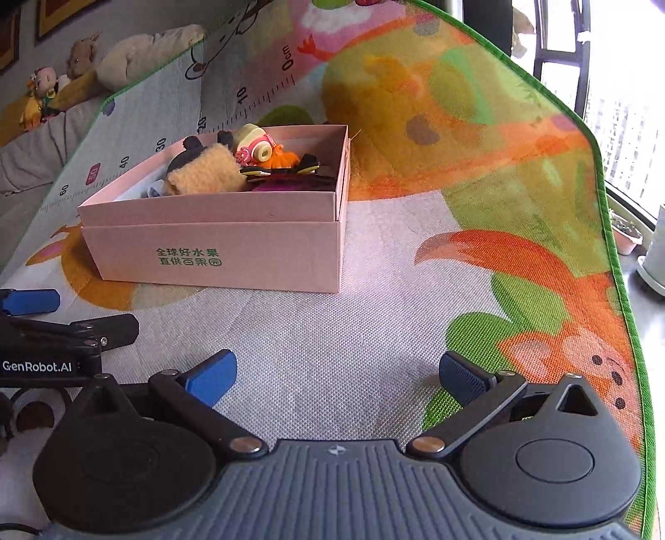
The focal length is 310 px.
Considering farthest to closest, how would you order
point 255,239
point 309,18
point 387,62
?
1. point 309,18
2. point 387,62
3. point 255,239

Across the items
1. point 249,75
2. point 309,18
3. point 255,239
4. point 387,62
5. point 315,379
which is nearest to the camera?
point 315,379

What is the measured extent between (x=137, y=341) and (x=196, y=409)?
0.430 ft

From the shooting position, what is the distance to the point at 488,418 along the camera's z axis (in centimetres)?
6.5

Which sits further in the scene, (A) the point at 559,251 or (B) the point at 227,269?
(A) the point at 559,251

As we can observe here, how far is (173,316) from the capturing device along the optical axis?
18.0cm

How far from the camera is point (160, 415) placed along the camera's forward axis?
0.246ft

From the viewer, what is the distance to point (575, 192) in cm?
26.0

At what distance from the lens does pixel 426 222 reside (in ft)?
0.907

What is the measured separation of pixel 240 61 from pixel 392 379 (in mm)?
542

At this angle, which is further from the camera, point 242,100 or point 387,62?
point 242,100

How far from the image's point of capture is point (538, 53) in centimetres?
193.6

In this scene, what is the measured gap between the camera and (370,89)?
0.325 metres

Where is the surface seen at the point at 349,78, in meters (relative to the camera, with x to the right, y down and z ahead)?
(0.017, -0.251, 0.331)

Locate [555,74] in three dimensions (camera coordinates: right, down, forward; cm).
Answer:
(202.9, -189.9, 184.3)

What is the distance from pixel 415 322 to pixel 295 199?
0.099 metres

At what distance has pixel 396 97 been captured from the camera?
31.8 cm

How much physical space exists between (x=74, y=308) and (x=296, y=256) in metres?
0.190

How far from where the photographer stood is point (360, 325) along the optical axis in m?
0.177

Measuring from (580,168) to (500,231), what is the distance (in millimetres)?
153

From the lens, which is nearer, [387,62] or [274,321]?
[274,321]

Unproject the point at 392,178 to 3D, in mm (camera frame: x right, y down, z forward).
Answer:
(64, -114, 334)

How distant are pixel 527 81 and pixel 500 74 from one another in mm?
37
